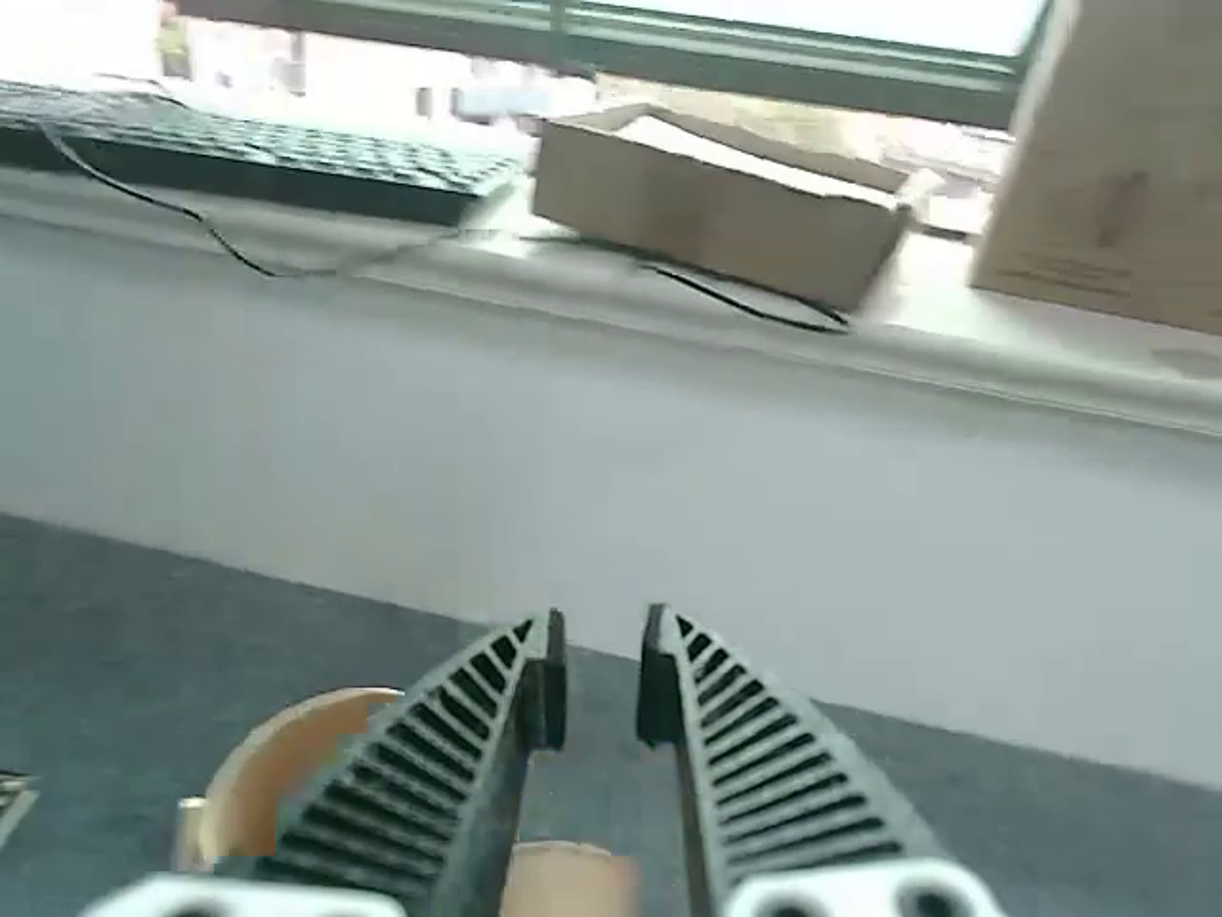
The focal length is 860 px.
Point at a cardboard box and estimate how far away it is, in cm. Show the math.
Pixel: (728, 201)
Edge pixels: (539, 155), (894, 245)
Size in the image = sqrt((894 - 539)**2 + (245 - 155)**2) = 366 px
True size ~ 19.0 cm
Depth = focal length * true size / size in the image = 860 * 19.0 / 366 = 44.6 cm
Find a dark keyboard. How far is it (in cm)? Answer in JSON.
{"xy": [142, 138], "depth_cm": 49.0}
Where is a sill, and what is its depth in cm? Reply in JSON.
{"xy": [927, 329], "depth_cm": 42.9}
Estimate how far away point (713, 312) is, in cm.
44.9
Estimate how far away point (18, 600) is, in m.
0.56
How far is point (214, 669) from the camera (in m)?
0.53
